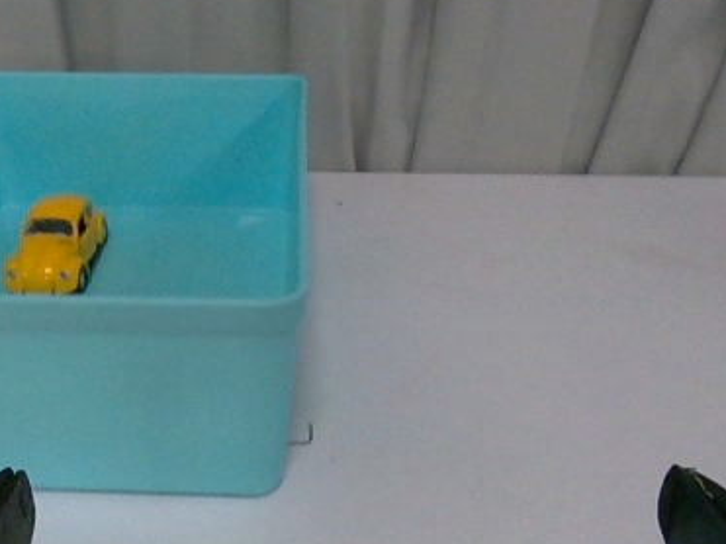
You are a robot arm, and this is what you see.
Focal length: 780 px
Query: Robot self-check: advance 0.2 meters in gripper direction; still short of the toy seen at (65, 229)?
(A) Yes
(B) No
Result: (A) Yes
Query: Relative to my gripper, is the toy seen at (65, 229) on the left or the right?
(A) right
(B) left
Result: (B) left
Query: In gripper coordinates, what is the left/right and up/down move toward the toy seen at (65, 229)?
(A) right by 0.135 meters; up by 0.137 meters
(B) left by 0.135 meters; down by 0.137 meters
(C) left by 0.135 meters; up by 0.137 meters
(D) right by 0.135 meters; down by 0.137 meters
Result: (B) left by 0.135 meters; down by 0.137 meters
